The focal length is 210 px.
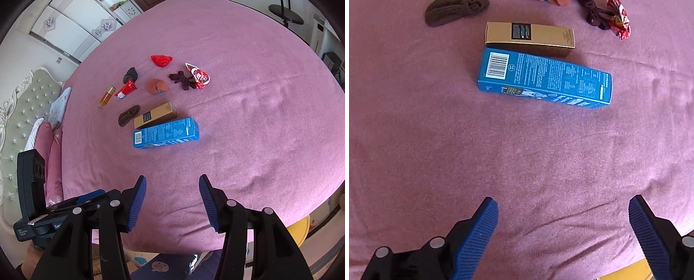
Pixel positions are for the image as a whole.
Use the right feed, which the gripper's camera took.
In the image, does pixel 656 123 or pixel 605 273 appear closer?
pixel 605 273

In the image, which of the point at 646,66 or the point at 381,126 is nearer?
the point at 381,126

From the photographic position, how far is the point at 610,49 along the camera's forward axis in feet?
1.052

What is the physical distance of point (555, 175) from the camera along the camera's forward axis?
11.25 inches

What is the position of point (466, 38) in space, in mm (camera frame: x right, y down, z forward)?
(-88, -150, 286)

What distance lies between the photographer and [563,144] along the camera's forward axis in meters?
0.292

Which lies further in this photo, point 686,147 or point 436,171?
point 686,147

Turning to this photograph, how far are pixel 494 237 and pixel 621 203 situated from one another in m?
0.196

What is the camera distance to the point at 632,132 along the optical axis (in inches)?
12.19

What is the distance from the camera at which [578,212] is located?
0.284 m

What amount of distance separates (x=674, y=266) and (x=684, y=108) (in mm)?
408

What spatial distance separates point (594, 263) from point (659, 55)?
411mm

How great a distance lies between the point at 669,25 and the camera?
0.355m

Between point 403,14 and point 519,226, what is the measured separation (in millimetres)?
384

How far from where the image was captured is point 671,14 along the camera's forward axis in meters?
0.363

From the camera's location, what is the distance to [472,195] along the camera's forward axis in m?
0.267

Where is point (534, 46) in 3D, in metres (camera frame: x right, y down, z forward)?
(0.014, -0.127, 0.269)
